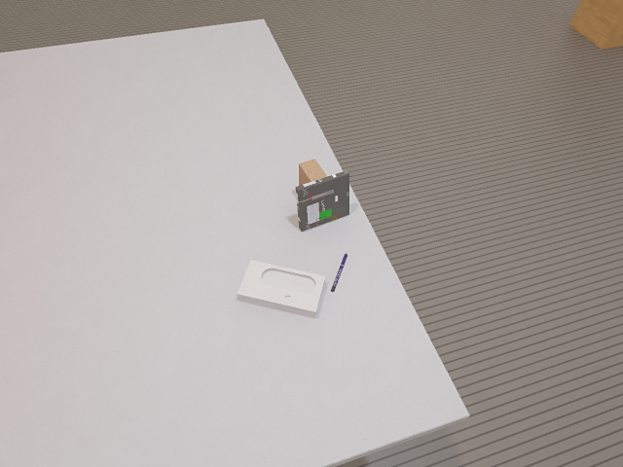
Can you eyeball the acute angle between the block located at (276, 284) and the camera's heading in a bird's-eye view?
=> 78 degrees.
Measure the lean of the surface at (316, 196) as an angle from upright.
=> 10 degrees.
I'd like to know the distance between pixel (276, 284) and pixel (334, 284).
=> 121 millimetres.
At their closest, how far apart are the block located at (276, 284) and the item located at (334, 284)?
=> 16 millimetres.
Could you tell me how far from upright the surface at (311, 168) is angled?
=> 90 degrees.
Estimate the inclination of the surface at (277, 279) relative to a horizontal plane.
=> 0 degrees.
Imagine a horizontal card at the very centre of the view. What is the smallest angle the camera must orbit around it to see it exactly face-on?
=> 39 degrees.
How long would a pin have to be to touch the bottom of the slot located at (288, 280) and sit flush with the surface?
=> 10 millimetres.
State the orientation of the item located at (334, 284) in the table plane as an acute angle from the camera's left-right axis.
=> 71 degrees.
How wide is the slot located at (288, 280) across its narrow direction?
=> 43 millimetres.
